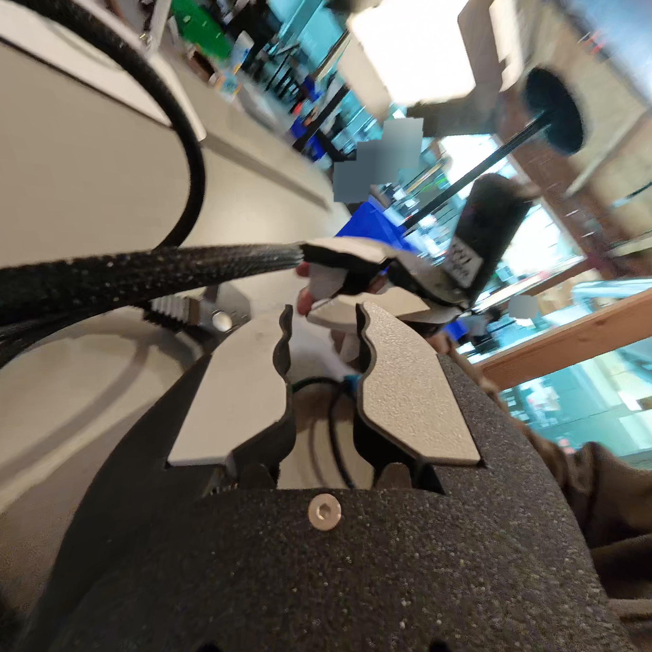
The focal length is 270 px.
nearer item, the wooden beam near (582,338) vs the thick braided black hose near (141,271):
The thick braided black hose.
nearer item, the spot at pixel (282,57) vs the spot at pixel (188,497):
The spot at pixel (188,497).
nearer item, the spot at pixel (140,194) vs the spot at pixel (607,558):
The spot at pixel (140,194).
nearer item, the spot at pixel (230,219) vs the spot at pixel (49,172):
The spot at pixel (49,172).
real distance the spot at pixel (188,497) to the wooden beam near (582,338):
74.4 inches.
